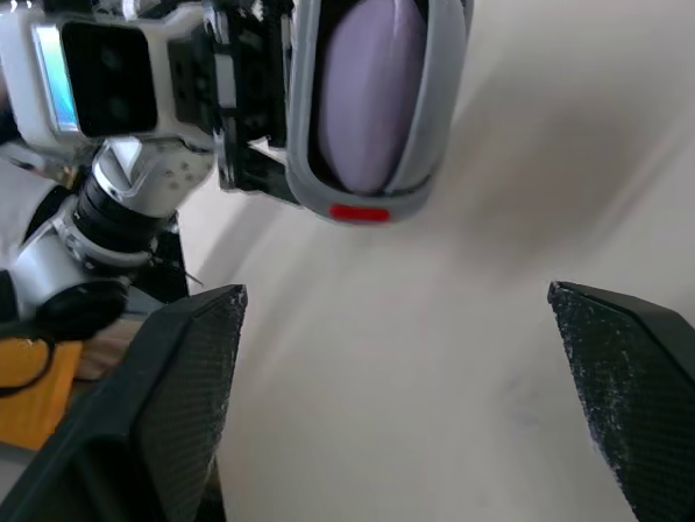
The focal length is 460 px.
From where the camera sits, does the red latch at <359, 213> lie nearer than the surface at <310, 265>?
Yes
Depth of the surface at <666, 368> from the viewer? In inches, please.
Roughly 2.5 inches
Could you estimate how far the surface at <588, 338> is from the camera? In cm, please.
Roughly 8.5 centimetres
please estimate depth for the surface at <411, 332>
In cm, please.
Roughly 19.1 centimetres
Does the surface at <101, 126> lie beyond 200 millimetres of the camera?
No
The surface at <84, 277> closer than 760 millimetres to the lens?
Yes
